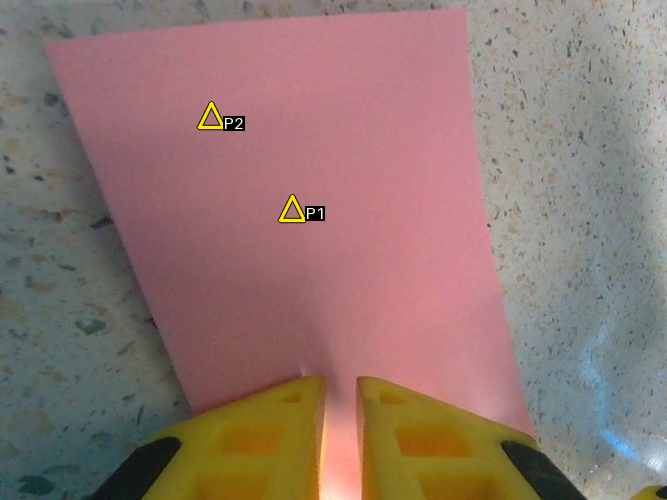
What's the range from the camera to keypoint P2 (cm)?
7.7 centimeters.
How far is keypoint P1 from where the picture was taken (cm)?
8.8 centimeters.
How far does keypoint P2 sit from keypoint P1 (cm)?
2.5 centimeters.
